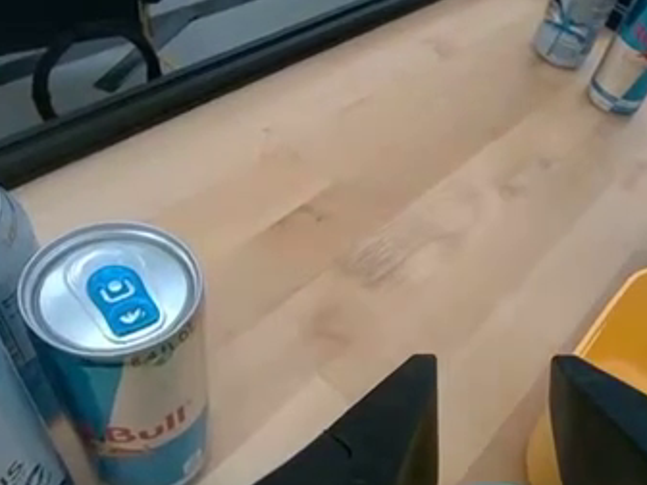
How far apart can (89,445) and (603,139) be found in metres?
0.459

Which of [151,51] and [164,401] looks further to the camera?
[151,51]

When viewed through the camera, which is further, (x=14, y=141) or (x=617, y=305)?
(x=14, y=141)

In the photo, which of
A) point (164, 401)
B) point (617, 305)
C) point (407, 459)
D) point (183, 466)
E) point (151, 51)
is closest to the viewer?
point (407, 459)

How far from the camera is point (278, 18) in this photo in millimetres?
2188

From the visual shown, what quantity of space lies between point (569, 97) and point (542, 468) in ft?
1.225

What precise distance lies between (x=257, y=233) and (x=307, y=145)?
0.301ft

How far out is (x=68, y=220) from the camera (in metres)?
0.388

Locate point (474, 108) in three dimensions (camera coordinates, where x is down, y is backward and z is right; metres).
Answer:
(-0.113, -0.517, 0.127)

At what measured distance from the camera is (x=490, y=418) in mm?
333

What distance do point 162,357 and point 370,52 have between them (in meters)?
0.402

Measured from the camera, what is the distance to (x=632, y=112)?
1.799 ft

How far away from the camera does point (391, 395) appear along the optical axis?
0.286 ft

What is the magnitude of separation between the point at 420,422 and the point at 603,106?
54.8 centimetres

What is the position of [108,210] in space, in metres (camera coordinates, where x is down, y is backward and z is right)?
(-0.018, -0.397, -0.123)

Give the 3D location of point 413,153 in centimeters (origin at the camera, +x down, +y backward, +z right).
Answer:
(-6.7, -46.9, 6.8)

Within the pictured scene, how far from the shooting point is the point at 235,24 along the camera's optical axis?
6.956 feet

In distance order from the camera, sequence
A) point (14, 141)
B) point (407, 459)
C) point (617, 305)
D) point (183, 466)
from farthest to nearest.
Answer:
point (14, 141)
point (617, 305)
point (183, 466)
point (407, 459)

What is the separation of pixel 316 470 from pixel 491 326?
32.8 centimetres

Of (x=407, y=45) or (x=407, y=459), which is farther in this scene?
(x=407, y=45)

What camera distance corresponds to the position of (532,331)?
1.233 ft

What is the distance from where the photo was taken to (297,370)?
0.341 metres

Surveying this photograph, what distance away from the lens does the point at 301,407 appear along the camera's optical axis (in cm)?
32.8
